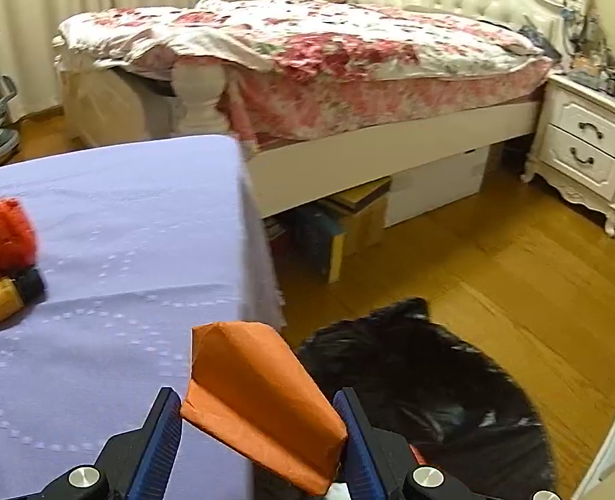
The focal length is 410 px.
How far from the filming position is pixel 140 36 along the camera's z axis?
0.818 metres

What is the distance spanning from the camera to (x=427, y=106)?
110.2 centimetres

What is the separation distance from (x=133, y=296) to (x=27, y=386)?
81mm

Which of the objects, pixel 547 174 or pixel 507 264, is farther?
pixel 547 174

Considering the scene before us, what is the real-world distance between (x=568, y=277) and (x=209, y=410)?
148.6 cm

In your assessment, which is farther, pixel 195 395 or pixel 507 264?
pixel 507 264

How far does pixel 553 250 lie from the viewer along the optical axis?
1367 mm

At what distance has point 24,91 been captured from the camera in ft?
7.242

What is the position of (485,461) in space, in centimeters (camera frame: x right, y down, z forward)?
(16.7, 18.4, 31.2)

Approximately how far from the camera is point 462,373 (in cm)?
36.8

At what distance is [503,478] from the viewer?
28.7 cm

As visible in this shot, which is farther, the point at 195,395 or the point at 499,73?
the point at 499,73

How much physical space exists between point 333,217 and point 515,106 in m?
1.002

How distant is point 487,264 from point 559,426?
595 millimetres

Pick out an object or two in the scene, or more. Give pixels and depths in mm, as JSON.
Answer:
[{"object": "bed", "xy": [323, 53], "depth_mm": 784}, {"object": "black trash bag", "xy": [445, 388], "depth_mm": 380}, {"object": "white nightstand", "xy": [591, 146], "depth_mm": 1443}]

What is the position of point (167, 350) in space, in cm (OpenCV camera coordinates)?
(-6.9, 4.9, 19.1)

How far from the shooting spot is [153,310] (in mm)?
213

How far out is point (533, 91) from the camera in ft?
4.861
